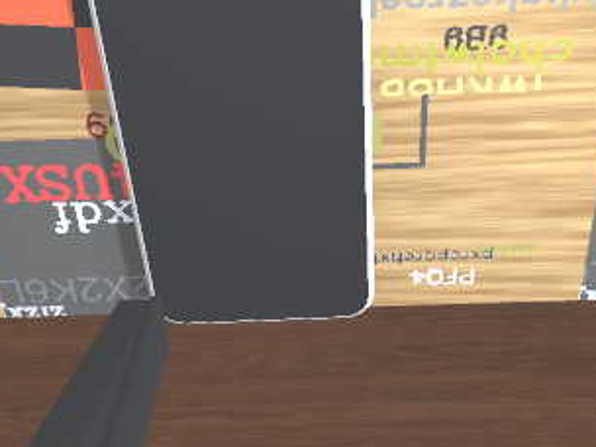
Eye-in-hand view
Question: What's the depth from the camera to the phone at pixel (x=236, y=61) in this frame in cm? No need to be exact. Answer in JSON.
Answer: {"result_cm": 18}

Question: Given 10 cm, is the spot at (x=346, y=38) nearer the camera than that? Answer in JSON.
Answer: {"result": false}

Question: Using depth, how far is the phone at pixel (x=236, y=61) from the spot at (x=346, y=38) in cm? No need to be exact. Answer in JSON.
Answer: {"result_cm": 3}

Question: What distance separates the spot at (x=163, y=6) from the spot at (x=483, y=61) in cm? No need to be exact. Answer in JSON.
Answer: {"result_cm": 9}

